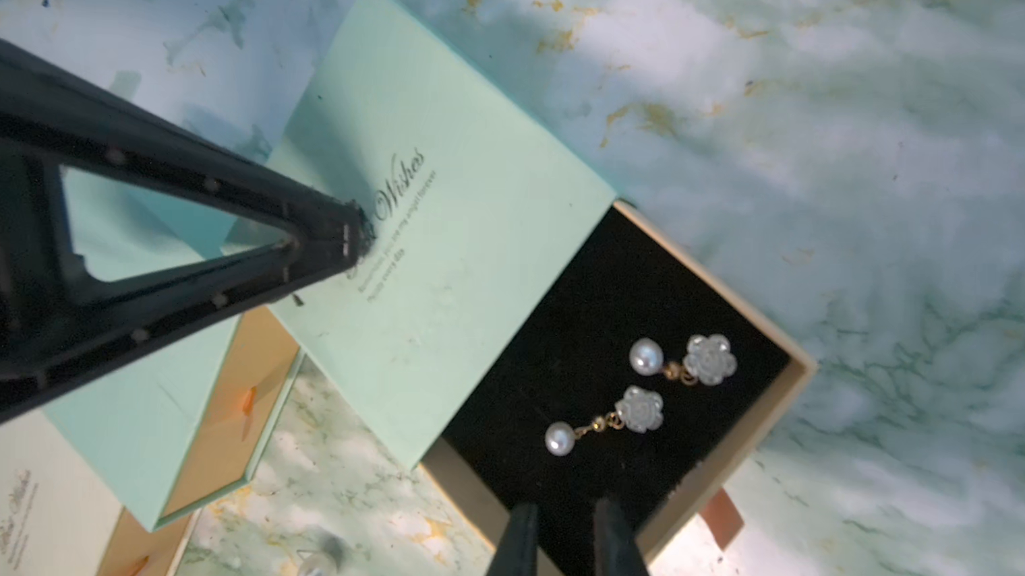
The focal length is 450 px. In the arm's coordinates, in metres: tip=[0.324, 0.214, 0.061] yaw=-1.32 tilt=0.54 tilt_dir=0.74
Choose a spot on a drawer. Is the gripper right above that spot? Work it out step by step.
Drawer: pixel (763, 408)
Where the gripper would land: (585, 470)
Gap right in the picture ≈ 0.043 m
Gap up in the picture ≈ 0.022 m
Picture right, in the arm's axes = (cos(yaw), sin(yaw)) = (cos(-1.32), sin(-1.32)) = (0.248, -0.969)
Picture up, in the arm's axes = (-sin(yaw), cos(yaw)) = (0.969, 0.248)
Move = gap right · picture right + gap up · picture up = 0.043 · (0.248, -0.969) + 0.022 · (0.969, 0.248) = (0.032, -0.036) m
Target = tip + move = (0.324, 0.214) + (0.032, -0.036) = (0.356, 0.178) m
Distance to move = √(0.032² + (-0.036)²) = 0.048 m
Lined up (within 0.02 m)? 0.048 ≥ 0.02, so no
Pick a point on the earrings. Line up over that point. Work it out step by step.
Earrings: pixel (641, 410)
Where the gripper would land: (585, 470)
Gap right in the picture ≈ 0.015 m
Gap up in the picture ≈ 0.019 m
Picture right, in the arm's axes = (cos(yaw), sin(yaw)) = (cos(-1.32), sin(-1.32)) = (0.248, -0.969)
Picture up, in the arm's axes = (-sin(yaw), cos(yaw)) = (0.969, 0.248)
Move = gap right · picture right + gap up · picture up = 0.015 · (0.248, -0.969) + 0.019 · (0.969, 0.248) = (0.022, -0.010) m
Target = tip + move = (0.324, 0.214) + (0.022, -0.010) = (0.346, 0.204) m
Distance to move = √(0.022² + (-0.010)²) = 0.024 m
Lined up already (within 0.02 m)? 0.024 ≥ 0.02, so no
